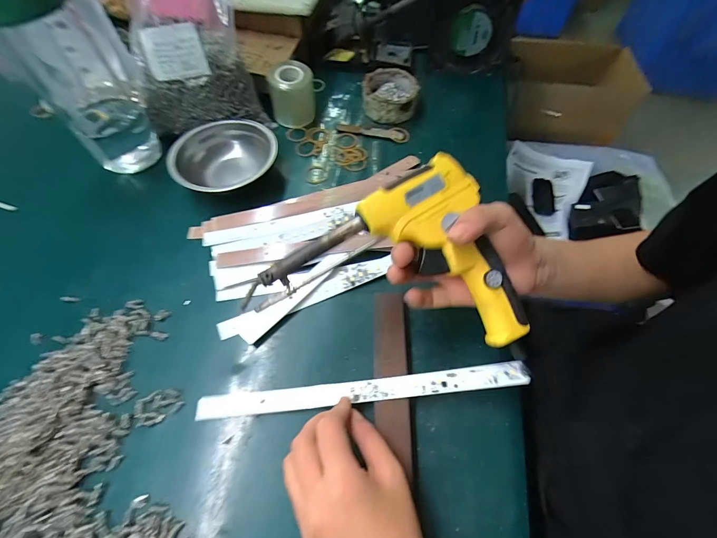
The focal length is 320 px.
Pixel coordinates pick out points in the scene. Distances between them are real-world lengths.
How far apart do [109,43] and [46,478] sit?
59.3 cm

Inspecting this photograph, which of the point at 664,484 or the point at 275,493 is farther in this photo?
the point at 275,493

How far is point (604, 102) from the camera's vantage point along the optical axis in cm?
111.7

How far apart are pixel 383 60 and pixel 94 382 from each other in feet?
1.930

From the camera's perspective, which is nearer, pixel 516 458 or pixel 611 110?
pixel 516 458

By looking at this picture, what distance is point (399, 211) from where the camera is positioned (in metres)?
0.236

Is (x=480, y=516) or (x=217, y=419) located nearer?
(x=480, y=516)

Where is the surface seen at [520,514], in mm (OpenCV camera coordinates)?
(124, 187, 246)

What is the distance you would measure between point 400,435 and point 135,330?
27.3cm

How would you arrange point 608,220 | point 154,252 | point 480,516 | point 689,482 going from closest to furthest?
point 689,482 < point 480,516 < point 154,252 < point 608,220

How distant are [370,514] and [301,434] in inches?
2.83

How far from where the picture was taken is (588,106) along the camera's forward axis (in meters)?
1.108

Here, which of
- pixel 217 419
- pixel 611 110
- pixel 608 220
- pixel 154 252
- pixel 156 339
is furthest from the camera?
pixel 611 110

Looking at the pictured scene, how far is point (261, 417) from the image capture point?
0.281 meters

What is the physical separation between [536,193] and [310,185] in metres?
0.701

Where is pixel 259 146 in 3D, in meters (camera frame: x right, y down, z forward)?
(-0.135, -0.167, 0.441)

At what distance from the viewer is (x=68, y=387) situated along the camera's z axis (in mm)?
285

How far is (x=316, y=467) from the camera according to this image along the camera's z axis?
215mm

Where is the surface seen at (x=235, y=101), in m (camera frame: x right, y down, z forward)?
(-0.168, -0.230, 0.442)

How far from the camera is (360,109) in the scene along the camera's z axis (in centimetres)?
50.0

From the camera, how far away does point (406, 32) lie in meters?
0.541

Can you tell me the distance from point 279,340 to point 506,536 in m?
0.240

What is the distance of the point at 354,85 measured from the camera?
0.544 meters
